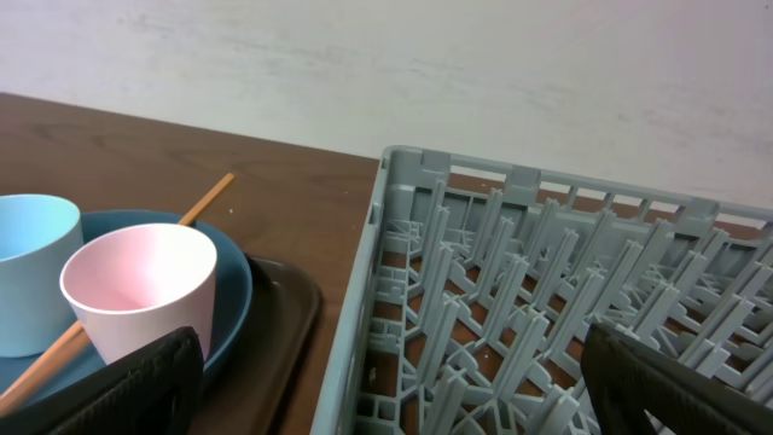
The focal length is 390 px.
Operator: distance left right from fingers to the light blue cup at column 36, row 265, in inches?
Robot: left 7.5 inches
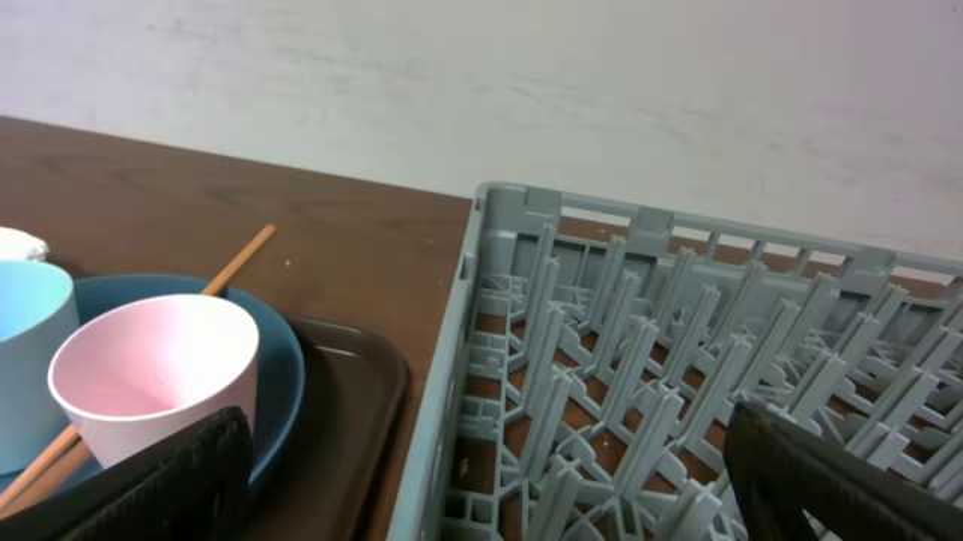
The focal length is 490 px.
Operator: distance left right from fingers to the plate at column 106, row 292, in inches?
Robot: left 8.9 inches
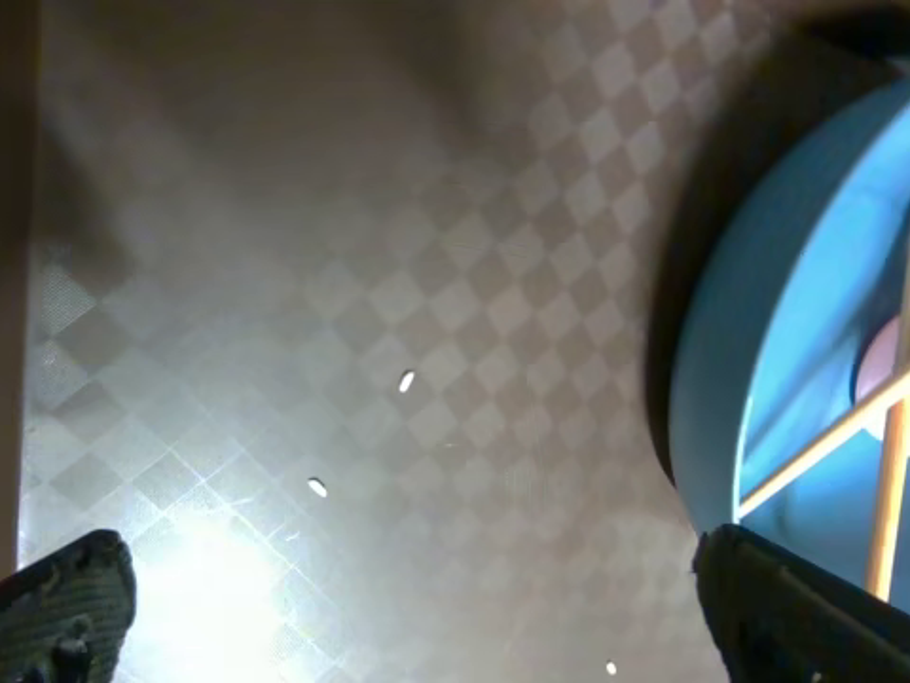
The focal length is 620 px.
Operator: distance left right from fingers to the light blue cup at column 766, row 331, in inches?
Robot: right 3.5 inches
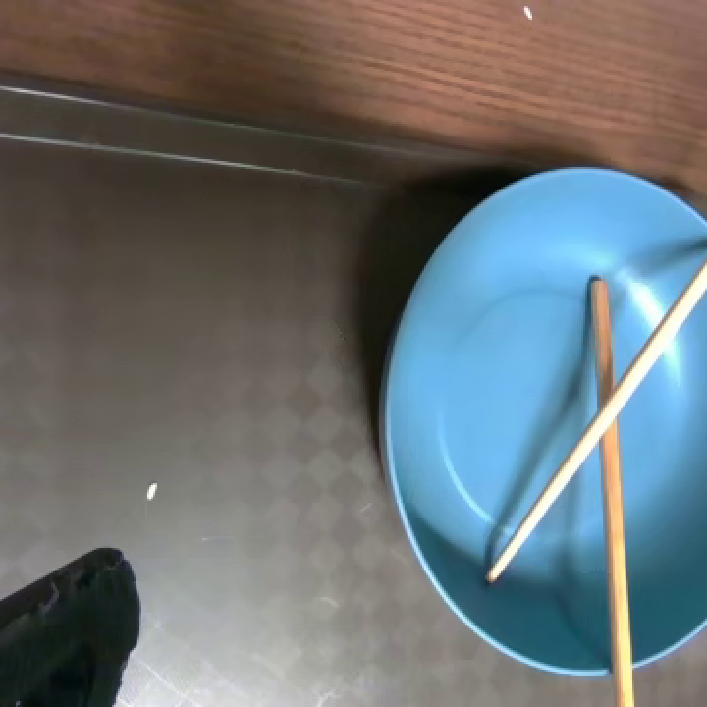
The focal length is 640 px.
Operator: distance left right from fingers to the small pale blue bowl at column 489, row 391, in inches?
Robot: right 1.1 inches
